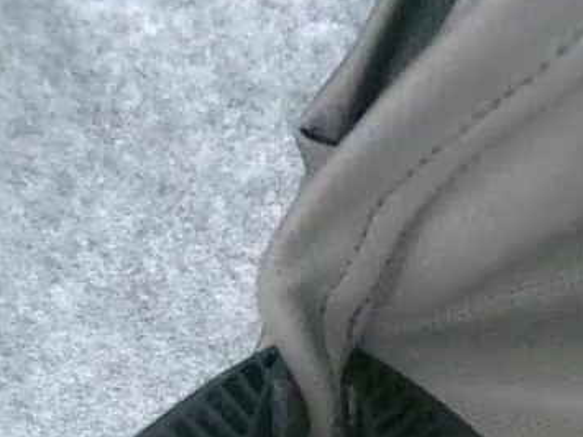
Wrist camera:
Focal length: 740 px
> From this vantage point, how far off is the spot at (257, 7)? Roughly is fine. Tell me briefly.
The distance between the lens and the spot at (257, 7) is 13 cm.
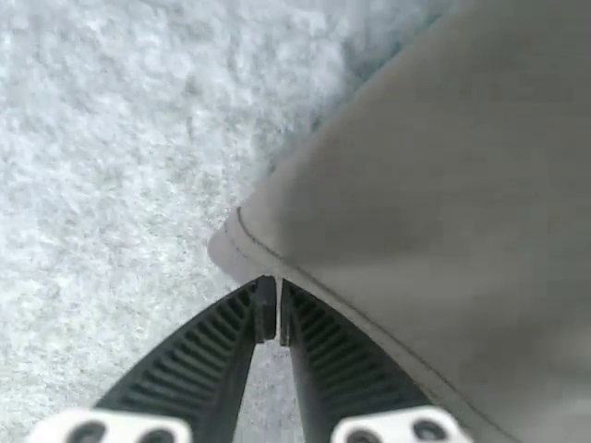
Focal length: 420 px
> From this vantage point, how far off is the spot at (525, 292)? Roughly is fine. Tell me briefly.
The distance between the lens and the spot at (525, 292) is 14 cm.
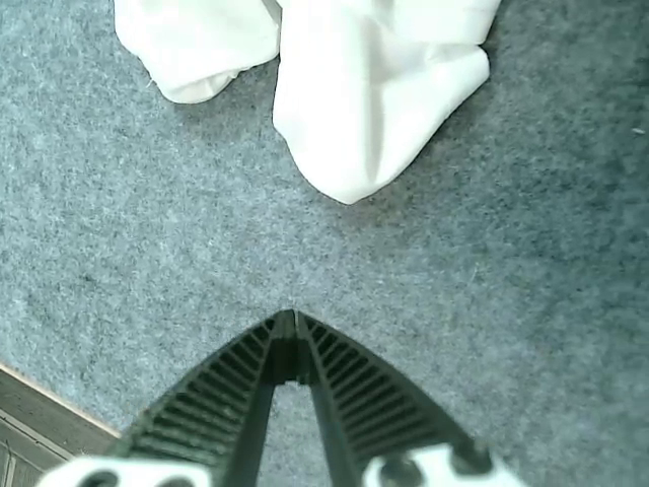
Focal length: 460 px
> From this vantage point, how far off is the spot at (188, 147)? Roughly is fine. Tell me briefly.
The distance between the lens and the spot at (188, 147) is 22 cm.
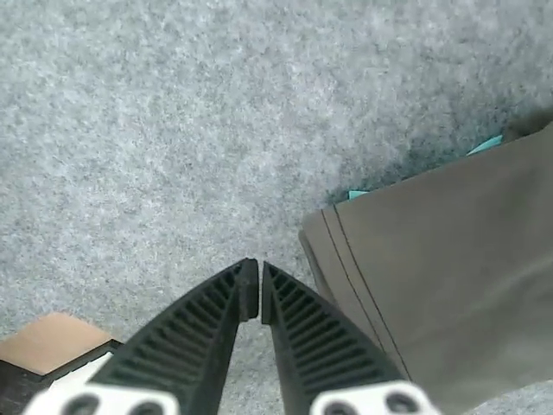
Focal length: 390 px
> From this vantage point, how far off is the spot at (40, 255)? Roughly is fine. Tell me briefly.
The distance between the lens and the spot at (40, 255) is 23 cm.
